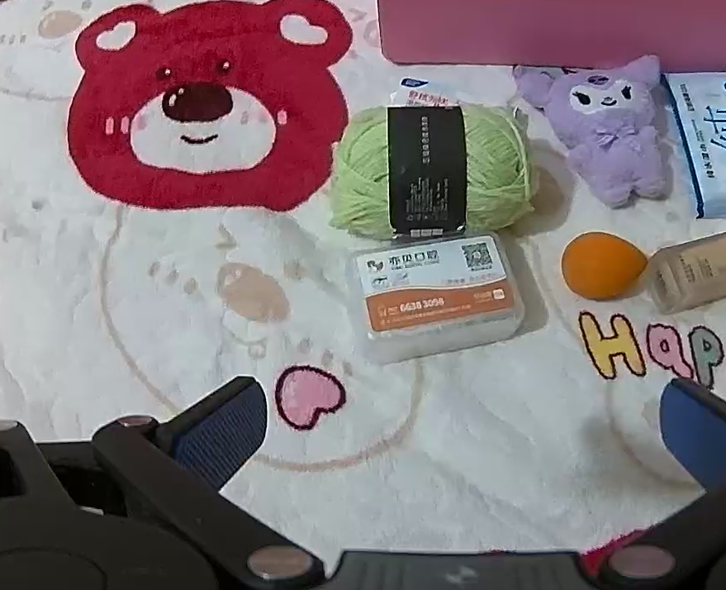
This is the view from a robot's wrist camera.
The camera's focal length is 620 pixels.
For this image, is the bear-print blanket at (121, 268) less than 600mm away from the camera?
yep
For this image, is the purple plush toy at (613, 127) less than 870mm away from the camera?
yep
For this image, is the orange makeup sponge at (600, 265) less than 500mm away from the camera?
yep
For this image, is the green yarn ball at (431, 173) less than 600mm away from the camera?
yep
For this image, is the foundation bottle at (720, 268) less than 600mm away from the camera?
yep
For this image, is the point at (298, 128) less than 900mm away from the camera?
yep
